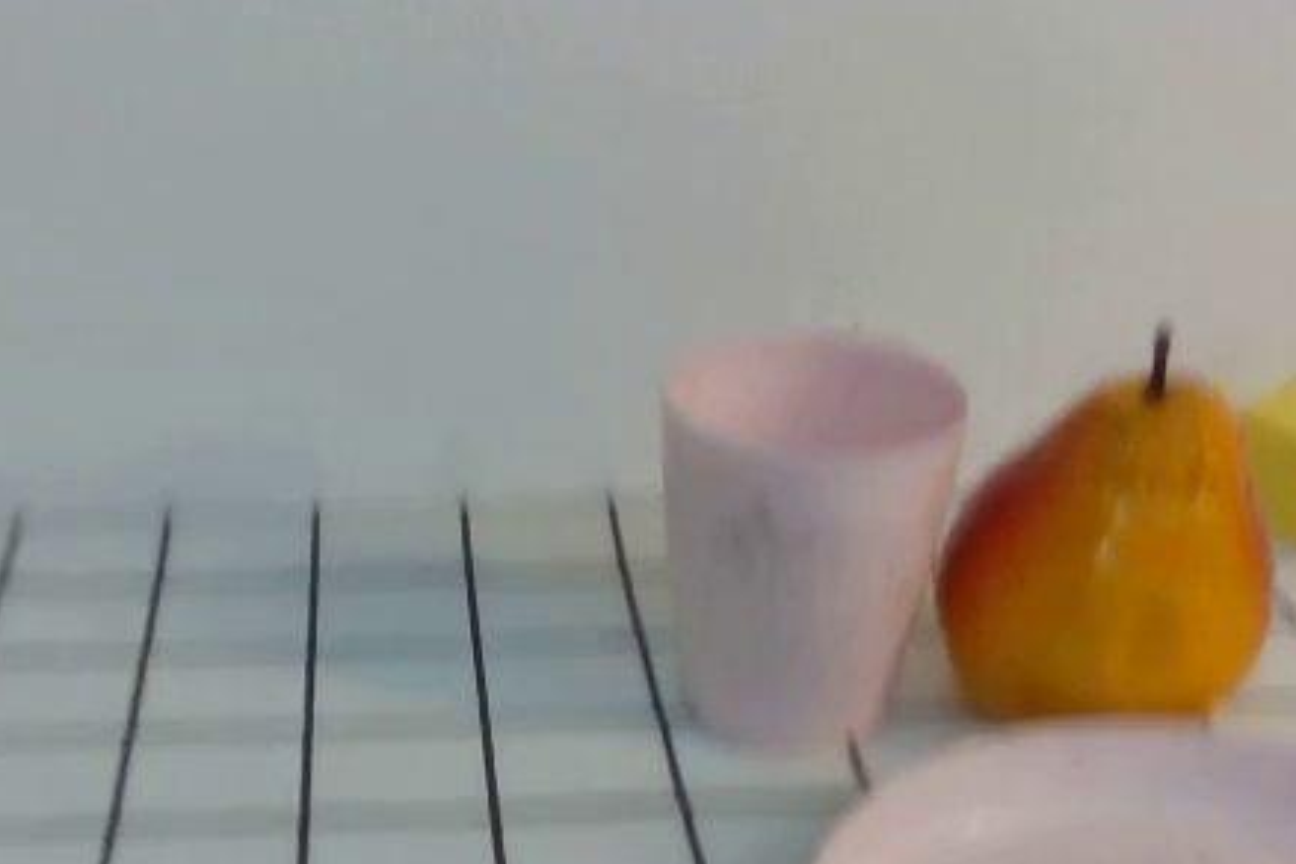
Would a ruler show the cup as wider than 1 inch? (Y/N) Y
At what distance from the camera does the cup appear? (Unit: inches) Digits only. 17.9
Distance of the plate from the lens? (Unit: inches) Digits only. 16.9
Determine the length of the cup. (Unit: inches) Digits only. 4.6
